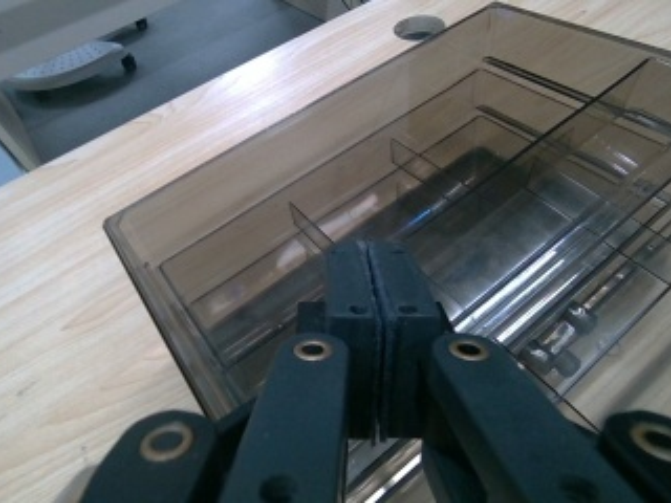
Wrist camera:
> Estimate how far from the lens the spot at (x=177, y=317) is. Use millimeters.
143 millimeters
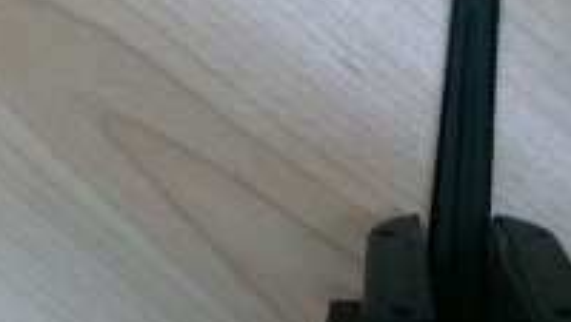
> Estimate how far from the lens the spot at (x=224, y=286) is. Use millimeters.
114 millimeters
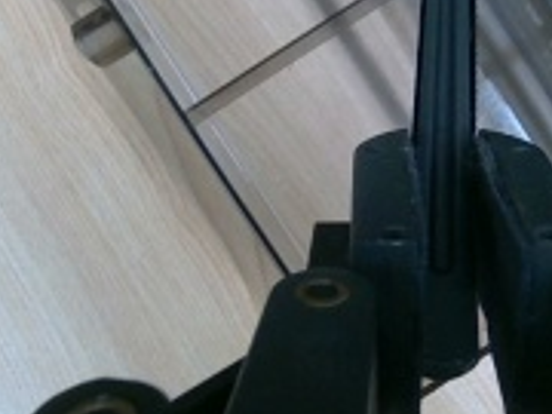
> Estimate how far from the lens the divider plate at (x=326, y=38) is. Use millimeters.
220 millimeters
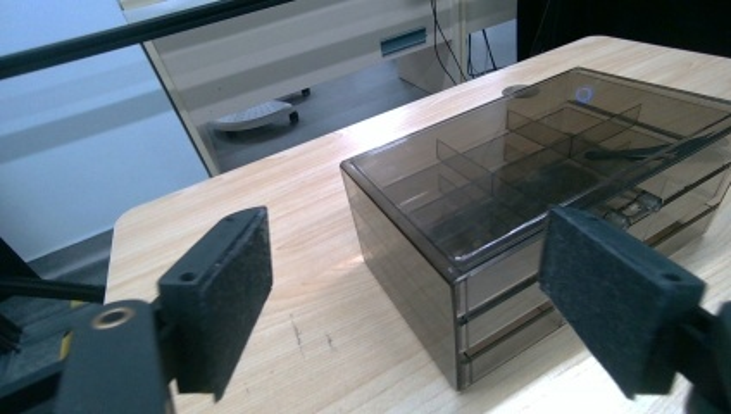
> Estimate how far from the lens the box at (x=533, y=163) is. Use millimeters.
271 millimeters
